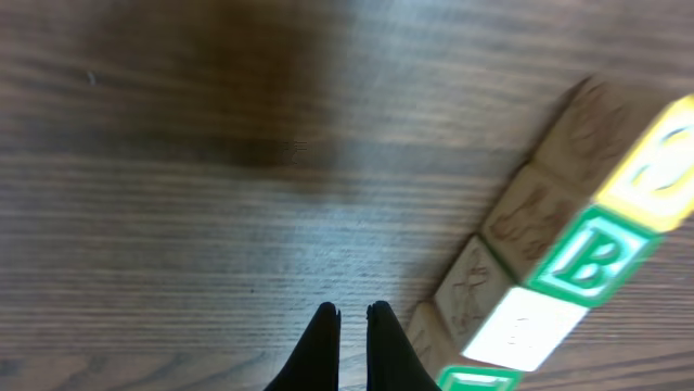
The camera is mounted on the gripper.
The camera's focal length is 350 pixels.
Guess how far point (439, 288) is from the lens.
0.136 m.
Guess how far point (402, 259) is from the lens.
0.130 m.
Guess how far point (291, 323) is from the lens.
0.138 m.
